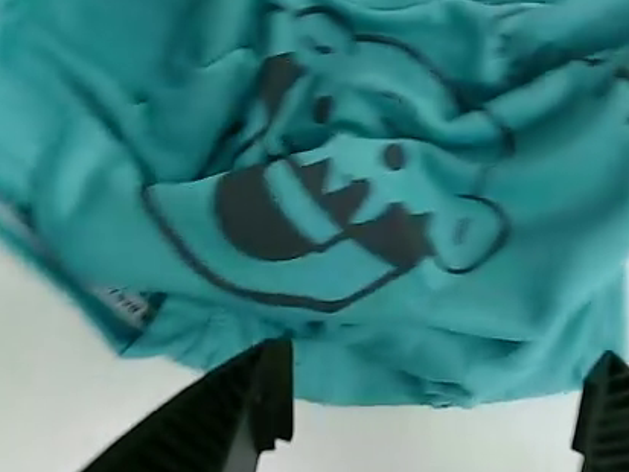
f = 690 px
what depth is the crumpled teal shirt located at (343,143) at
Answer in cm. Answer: 22.4 centimetres
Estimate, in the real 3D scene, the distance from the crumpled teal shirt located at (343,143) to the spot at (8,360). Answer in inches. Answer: 6.3 inches
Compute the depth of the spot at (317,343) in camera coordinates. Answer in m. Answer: 0.233 metres
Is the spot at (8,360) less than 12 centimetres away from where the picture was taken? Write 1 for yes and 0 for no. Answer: 0
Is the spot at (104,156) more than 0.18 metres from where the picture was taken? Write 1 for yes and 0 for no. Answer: 1
